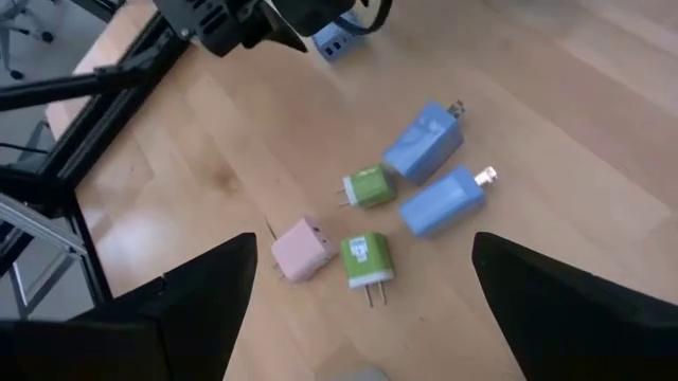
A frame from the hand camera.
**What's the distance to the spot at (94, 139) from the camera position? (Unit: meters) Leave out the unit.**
0.480

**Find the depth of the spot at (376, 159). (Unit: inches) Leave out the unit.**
12.3

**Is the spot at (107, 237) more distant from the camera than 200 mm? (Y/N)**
Y

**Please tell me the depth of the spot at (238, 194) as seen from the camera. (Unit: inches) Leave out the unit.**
14.7

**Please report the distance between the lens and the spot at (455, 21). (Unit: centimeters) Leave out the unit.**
30.4

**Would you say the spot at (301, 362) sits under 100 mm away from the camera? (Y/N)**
N

